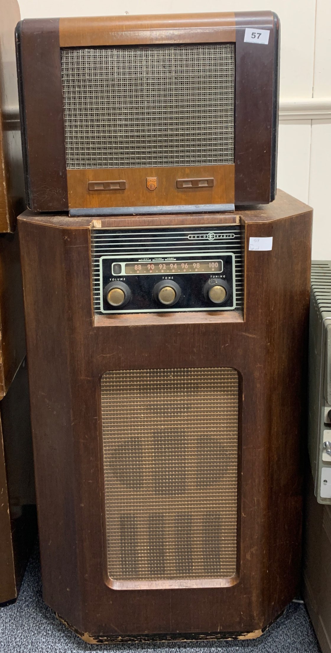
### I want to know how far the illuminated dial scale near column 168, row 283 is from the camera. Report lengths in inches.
63.4 inches.

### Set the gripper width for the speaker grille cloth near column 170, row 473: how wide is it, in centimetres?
24.9 centimetres.

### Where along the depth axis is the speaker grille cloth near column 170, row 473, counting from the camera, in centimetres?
170.8 centimetres.

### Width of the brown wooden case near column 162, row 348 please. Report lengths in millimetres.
506 millimetres.

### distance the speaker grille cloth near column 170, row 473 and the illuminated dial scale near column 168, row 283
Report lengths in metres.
0.370 metres.

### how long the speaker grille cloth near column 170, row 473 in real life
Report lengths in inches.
15.5 inches.

